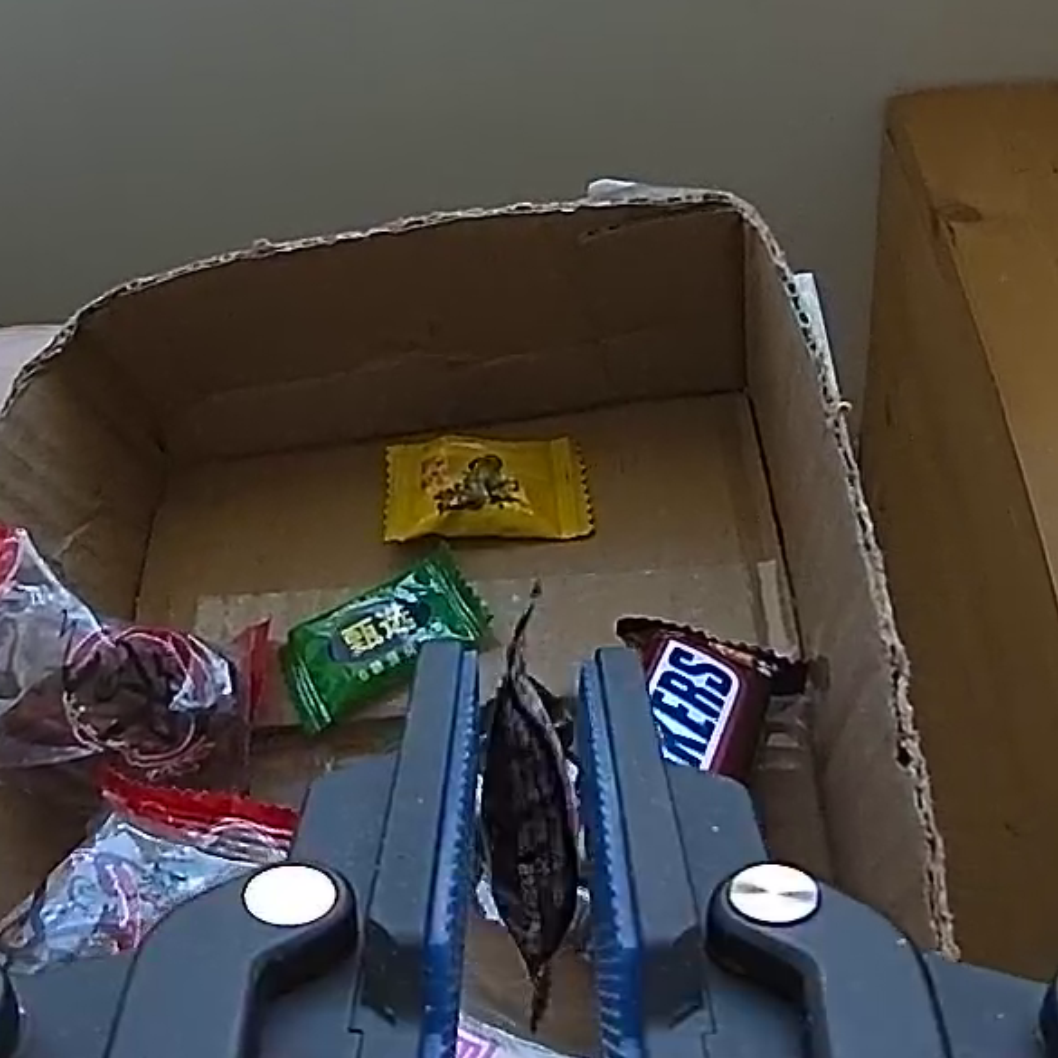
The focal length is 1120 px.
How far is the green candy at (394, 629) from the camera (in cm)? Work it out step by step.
Actual span ≈ 4.7 cm
Edge pixels: (288, 687), (473, 588)
Apparent span = √((473 − 288)² + (687 − 588)²) = 210 px
Distance from the camera = focal length × actual span ÷ apparent span = 1120 × 4.7 ÷ 210 = 25.1 cm
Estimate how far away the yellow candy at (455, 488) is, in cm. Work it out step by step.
Actual span ≈ 4.8 cm
Edge pixels: (381, 489), (586, 487)
Apparent span = √((586 − 381)² + (489 − 487)²) = 205 px
Distance from the camera = focal length × actual span ÷ apparent span = 1120 × 4.8 ÷ 205 = 26.2 cm
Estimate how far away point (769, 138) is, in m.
0.76
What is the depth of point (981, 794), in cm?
58.1
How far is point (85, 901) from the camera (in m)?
0.16
